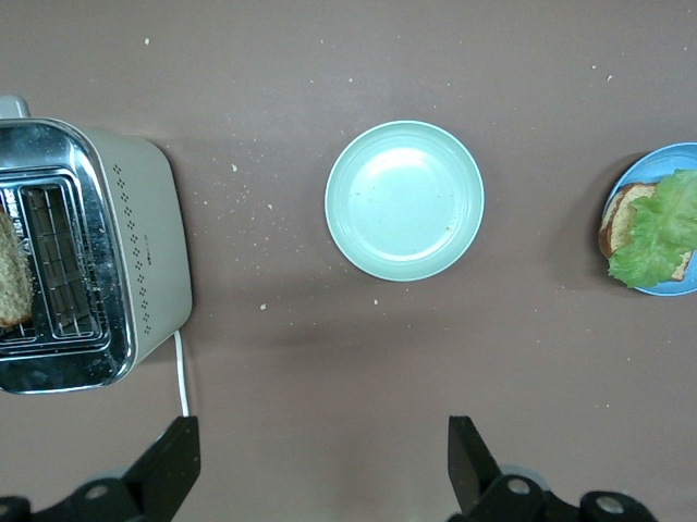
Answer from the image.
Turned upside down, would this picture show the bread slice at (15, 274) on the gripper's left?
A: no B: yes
A
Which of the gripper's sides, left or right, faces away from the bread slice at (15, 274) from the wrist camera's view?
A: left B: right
B
